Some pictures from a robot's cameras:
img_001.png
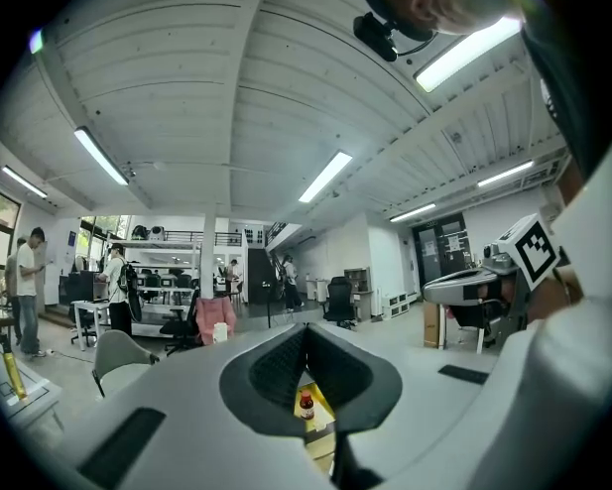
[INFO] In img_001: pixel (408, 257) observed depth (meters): 4.49
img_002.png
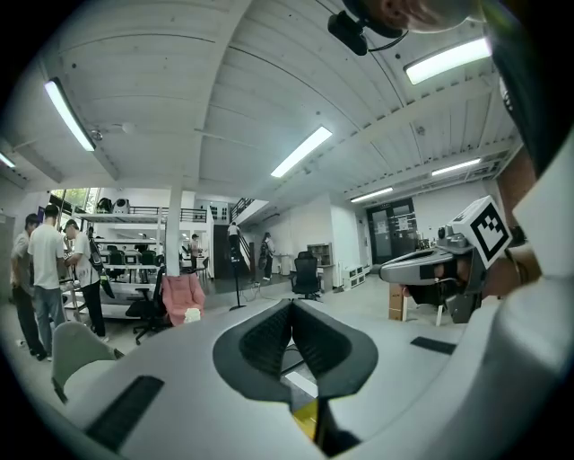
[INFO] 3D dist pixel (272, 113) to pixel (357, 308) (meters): 3.45
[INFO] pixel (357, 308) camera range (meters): 2.26
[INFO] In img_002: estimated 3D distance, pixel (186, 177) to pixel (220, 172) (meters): 0.79
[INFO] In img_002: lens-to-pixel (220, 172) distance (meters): 2.57
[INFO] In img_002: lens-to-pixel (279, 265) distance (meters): 4.90
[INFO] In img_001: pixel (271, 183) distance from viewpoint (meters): 2.62
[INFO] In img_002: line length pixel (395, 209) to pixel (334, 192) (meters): 2.66
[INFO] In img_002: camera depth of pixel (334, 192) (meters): 3.97
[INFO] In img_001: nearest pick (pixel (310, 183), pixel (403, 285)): pixel (310, 183)
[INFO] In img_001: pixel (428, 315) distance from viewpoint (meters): 1.45
